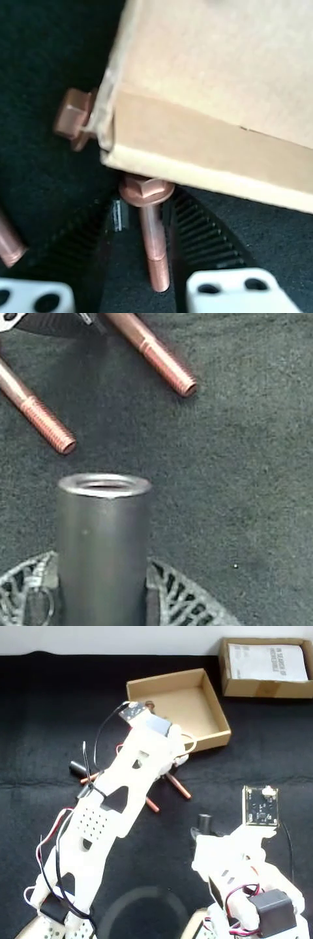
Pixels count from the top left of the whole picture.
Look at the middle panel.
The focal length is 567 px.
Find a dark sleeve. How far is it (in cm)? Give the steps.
Location: (103, 564)
Edges: (58, 567), (147, 567)
Apparent size = 147 - 58 = 89 px
Actual size ≈ 1.9 cm
Distance = focal length * actual size / apparent size = 567 * 1.9 / 89 = 12.1 cm
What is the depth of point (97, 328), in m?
0.274
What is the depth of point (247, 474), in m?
0.237
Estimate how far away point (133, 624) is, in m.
0.120
